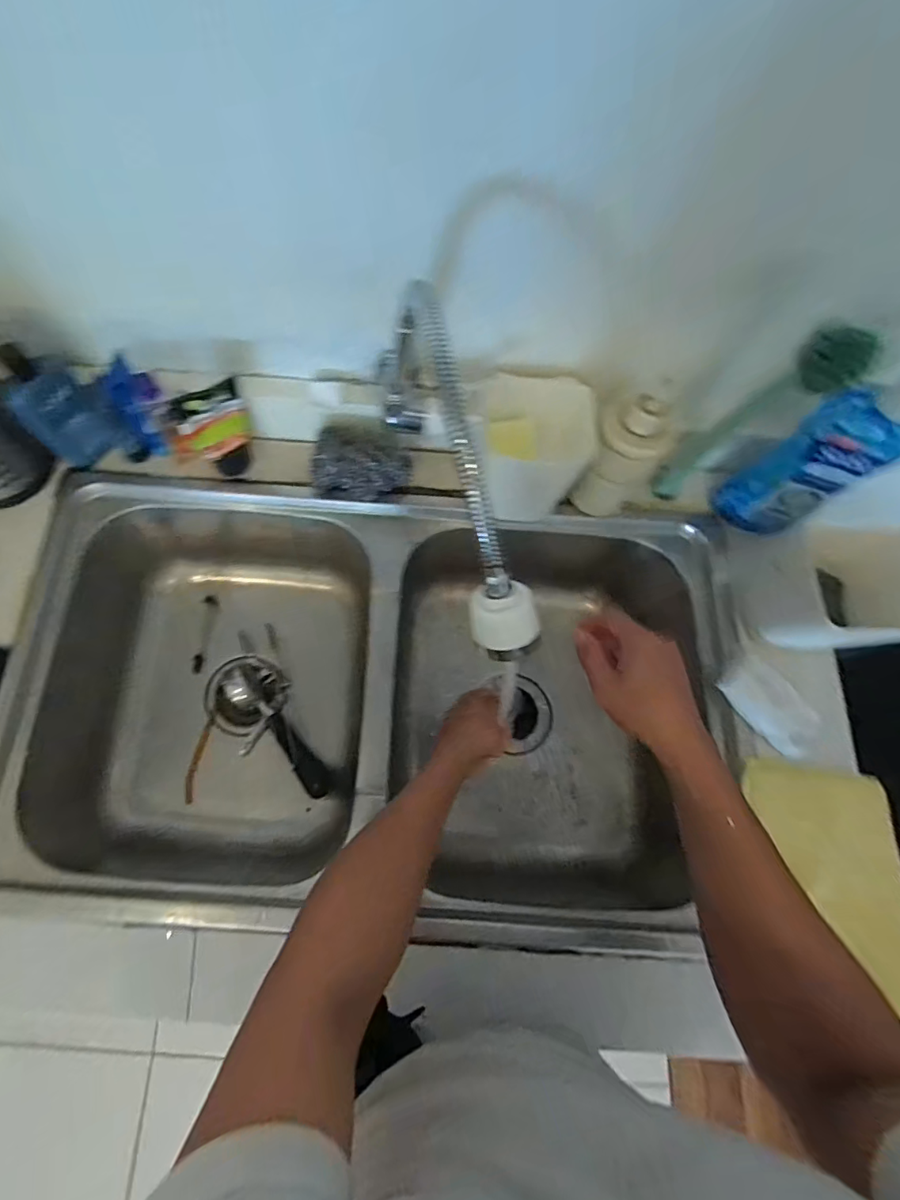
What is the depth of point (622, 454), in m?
0.52
